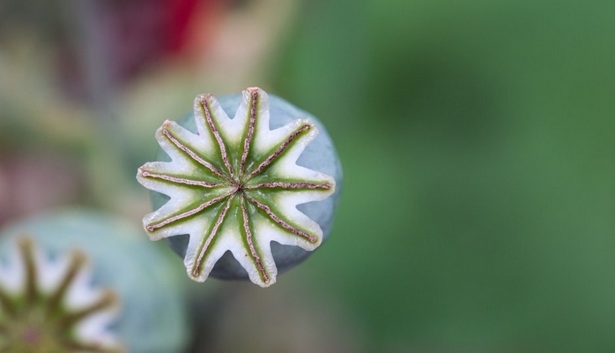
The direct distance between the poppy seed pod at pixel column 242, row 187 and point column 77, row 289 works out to 67 mm.
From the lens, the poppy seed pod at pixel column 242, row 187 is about 220 mm away.
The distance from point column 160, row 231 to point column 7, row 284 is 66 mm.
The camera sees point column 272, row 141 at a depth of 219 mm.
